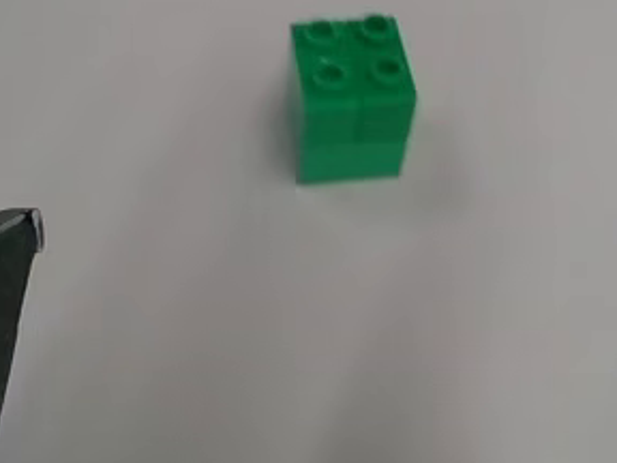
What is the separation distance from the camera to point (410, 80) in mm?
205

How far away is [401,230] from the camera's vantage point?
0.227 meters

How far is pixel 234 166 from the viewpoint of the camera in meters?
0.234

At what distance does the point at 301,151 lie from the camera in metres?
0.218

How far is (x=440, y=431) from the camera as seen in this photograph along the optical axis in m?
0.192

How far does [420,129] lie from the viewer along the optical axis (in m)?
0.245
